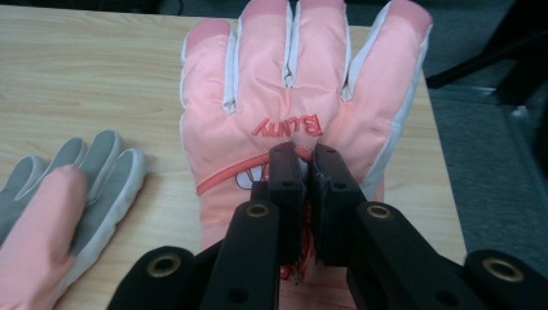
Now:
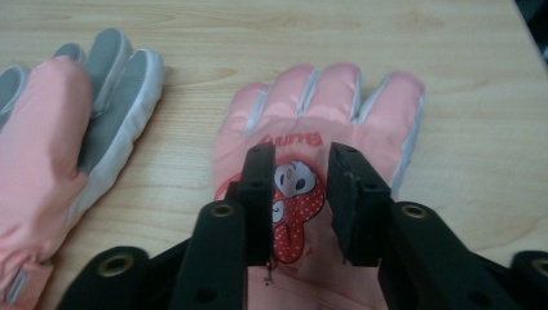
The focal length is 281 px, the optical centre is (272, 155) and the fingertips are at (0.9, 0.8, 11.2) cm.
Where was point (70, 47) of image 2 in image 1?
[75, 141]
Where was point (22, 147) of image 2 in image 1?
[29, 242]
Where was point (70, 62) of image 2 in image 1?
[72, 170]
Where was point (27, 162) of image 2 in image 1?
[32, 253]
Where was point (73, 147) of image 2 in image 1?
[67, 238]
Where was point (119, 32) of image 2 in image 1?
[114, 134]
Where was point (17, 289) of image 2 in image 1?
out of view
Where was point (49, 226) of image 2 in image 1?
[41, 302]
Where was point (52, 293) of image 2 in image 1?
out of view
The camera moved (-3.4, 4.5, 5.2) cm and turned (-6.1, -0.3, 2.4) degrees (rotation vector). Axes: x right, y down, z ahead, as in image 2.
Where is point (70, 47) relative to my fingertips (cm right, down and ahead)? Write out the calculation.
Match in image 1: (75, 141)
Lens distortion: small
Without the rotation = (75, 141) rotated by (6.1, 0.3, -2.4) degrees = (74, 119)
Parallax in y = 119 − 47 = 72 px
Pixels from centre = 119 − 155 = -36 px
Depth = (focal length × move down − pixels from centre × move ahead) / parallax = (281 × 4.5 − (-36) × 5.2) / 72 = (1264.5 − (-187.2)) / 72 = 1451.7 / 72 = 20.2 cm
Right of the camera ≈ -14.7 cm
Down from the camera ≈ -7.9 cm
From the fingertips = (right, down, depth) − fingertips = (-14.7, -7.9, 20.2) − (0.9, 0.8, 11.2) = (-15.6, -8.7, 9.0) cm
Between the fingers? no
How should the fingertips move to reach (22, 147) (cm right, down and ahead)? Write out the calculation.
Match in image 1: (29, 242)
Lens distortion: small
Without the rotation = (29, 242) rotated by (6.1, 0.3, -2.4) degrees = (41, 219)
Parallax in y = 219 − 147 = 72 px
Pixels from centre = 219 − 155 = 64 px
Depth = (focal length × move down − pixels from centre × move ahead) / parallax = (281 × 4.5 − 64 × 5.2) / 72 = (1264.5 − 332.8) / 72 = 931.7 / 72 = 12.9 cm
Right of the camera = (x − centre x) × depth / focal length = (22 − 272) × 12.9 / 281 = -11.5 cm
Down from the camera = (y − centre y) × depth / focal length = (147 − 155) × 12.9 / 281 = -0.4 cm
From the fingertips = (right, down, depth) − fingertips = (-11.5, -0.4, 12.9) − (0.9, 0.8, 11.2) = (-12.4, -1.2, 1.7) cm
Between the fingers? no
